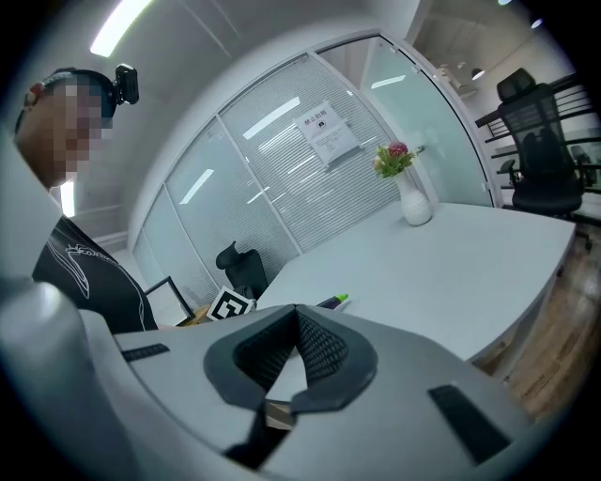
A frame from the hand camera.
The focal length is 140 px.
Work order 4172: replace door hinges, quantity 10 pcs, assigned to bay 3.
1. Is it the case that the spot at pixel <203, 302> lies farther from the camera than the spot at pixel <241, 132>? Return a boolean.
true
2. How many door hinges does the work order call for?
The work order calls for 10 pcs of door hinges.
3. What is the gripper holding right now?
Nothing, its jaws look empty.
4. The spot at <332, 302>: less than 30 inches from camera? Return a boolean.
true
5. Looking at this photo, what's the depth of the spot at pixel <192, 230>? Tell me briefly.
About 57.3 inches.
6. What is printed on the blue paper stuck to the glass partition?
The paper is white, not blue.
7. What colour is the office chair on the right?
Black.
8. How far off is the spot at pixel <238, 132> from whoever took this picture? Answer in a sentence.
I'd estimate 43.7 inches.
